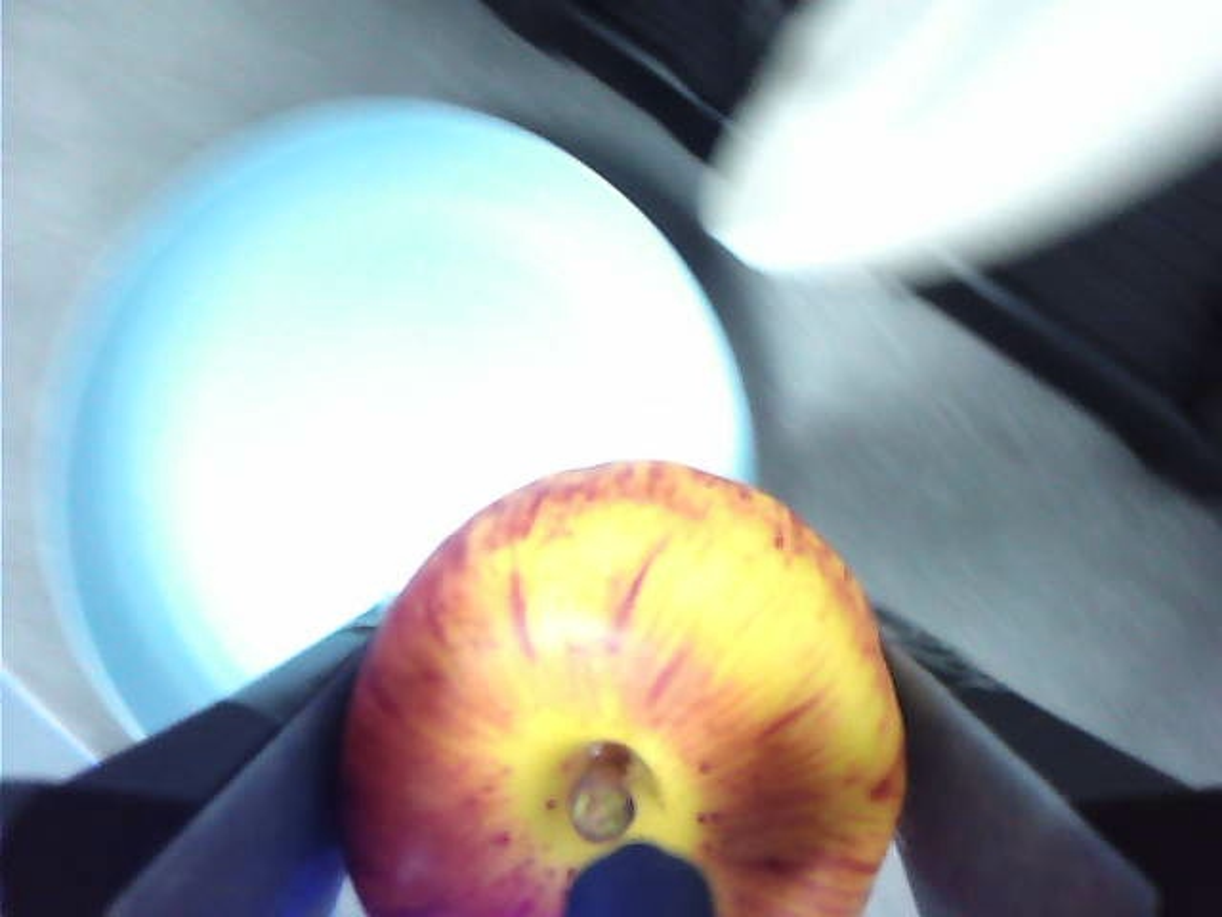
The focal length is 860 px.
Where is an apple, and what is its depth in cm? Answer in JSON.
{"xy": [634, 658], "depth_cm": 8.6}
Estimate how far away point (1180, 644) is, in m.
0.23
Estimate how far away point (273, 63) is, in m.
0.28
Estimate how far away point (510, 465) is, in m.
0.25
